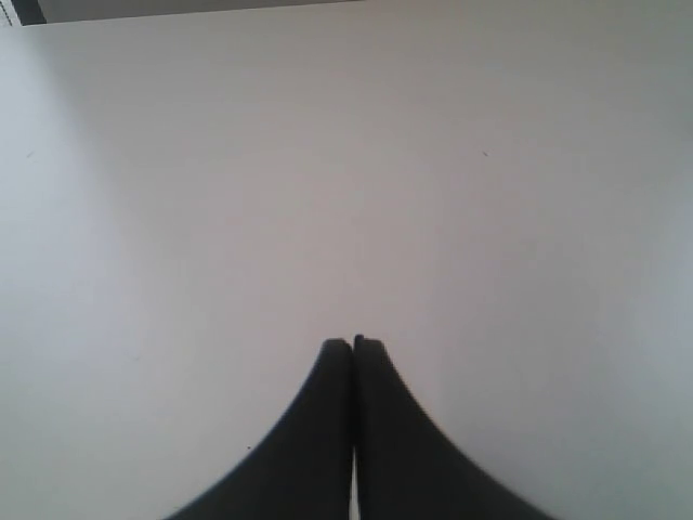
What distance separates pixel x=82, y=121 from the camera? about 47.2 centimetres
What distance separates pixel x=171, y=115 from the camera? about 47.5 centimetres
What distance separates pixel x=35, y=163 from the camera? about 42.7 centimetres
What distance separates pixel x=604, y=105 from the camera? about 44.9 centimetres
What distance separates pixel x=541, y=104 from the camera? about 45.6 centimetres
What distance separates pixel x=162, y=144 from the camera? about 43.9 centimetres
